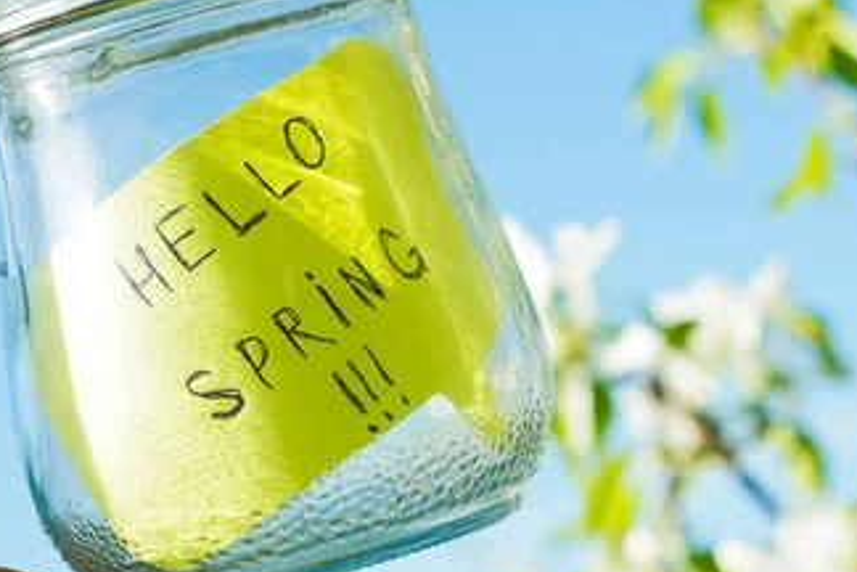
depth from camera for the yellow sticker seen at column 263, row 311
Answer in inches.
That's 19.0 inches.
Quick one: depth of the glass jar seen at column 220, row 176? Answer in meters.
Its depth is about 0.488 meters.
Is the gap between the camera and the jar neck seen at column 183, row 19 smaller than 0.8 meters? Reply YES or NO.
YES
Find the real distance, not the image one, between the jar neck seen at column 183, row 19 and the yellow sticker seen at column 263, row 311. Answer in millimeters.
Approximately 52 millimeters.
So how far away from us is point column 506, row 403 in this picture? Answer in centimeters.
It's roughly 50.1 centimeters from the lens.
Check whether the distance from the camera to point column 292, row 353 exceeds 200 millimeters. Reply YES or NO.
YES
